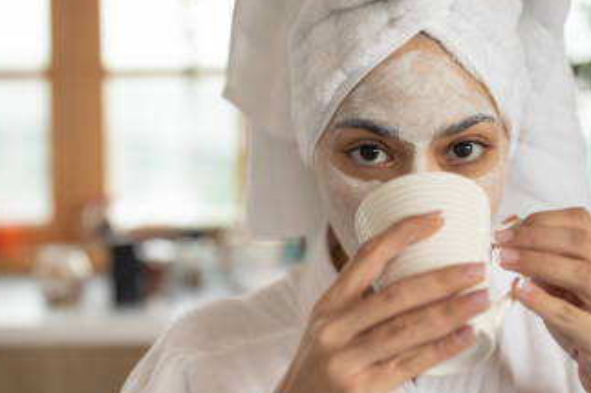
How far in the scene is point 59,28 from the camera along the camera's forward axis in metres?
2.41

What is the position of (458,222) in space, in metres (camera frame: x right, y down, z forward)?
(0.12, 0.02, 0.60)

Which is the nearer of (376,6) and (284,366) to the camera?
(376,6)

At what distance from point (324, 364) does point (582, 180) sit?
0.41m

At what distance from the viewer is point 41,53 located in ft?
8.03

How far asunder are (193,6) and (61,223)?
0.77 m

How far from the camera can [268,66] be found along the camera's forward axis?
2.80 feet

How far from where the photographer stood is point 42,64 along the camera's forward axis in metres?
2.44

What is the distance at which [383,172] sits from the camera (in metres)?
0.73

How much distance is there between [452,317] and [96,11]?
6.75 ft

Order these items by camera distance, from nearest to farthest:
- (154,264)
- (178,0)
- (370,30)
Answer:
(370,30), (154,264), (178,0)

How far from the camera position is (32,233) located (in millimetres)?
2461

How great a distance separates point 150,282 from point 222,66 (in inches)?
31.5

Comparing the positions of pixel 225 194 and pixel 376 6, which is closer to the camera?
pixel 376 6

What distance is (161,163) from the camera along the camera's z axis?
2505 millimetres

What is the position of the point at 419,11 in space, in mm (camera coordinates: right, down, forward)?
(104, -156, 700)

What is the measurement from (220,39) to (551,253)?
1903 millimetres

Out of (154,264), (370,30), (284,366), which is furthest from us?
(154,264)

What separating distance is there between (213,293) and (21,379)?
0.55 m

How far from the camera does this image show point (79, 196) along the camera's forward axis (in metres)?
2.46

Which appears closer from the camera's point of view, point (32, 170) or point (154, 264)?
point (154, 264)

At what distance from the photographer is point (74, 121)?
95.9 inches

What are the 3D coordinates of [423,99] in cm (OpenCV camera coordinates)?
(11, -8, 71)
